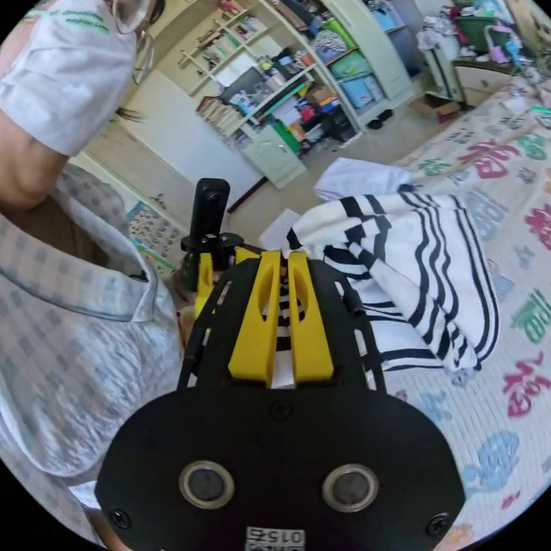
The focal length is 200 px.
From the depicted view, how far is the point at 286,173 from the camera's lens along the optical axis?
204.5 centimetres

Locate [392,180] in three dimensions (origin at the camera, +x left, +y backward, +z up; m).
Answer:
(-0.307, -0.427, 0.242)

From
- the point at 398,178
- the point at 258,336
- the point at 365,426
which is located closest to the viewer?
the point at 365,426

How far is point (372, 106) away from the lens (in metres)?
1.496

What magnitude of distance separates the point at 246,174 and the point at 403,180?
249.4cm

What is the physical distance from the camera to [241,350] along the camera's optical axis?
6.9 centimetres

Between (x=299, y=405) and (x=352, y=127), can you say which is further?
(x=352, y=127)

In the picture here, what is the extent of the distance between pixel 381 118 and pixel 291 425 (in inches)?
98.02

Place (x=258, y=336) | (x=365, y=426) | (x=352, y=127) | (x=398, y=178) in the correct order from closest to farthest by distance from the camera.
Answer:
(x=365, y=426) → (x=258, y=336) → (x=398, y=178) → (x=352, y=127)

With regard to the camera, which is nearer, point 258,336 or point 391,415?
point 391,415

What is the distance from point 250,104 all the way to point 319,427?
96.39 inches

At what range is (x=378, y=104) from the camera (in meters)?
1.461

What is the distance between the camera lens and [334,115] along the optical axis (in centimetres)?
152.4

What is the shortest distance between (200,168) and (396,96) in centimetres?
261.3

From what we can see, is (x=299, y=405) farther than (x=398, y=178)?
No

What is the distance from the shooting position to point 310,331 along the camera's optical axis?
7.4cm

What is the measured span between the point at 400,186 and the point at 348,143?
1.761 m

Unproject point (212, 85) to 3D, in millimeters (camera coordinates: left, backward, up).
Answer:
(793, -1630, 2246)

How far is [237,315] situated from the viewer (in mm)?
81

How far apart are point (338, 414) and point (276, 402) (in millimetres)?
17

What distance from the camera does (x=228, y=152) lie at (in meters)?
2.252

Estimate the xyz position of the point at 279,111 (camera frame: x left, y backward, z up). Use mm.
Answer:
(-21, -1745, 1815)

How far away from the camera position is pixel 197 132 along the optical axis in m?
2.024
